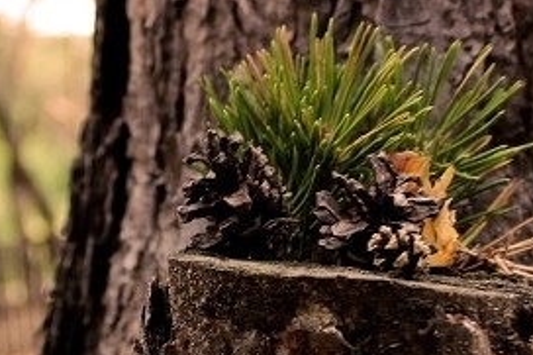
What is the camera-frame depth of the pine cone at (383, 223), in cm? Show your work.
Edge pixels: (312, 216), (437, 216)
Real size parallel to the image plane ≈ 4.1 cm
Size in the image = 437 - 312 = 125 px
Focal length ≈ 1470 px
Distance = focal length · real size / size in the image = 1470 · 4.1 / 125 = 48.2 cm
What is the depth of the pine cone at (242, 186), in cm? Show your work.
Edge pixels: (235, 135), (235, 258)
Real size parallel to the image plane ≈ 4.2 cm
Size in the image = 258 - 135 = 123 px
Distance = focal length · real size / size in the image = 1470 · 4.2 / 123 = 50.2 cm
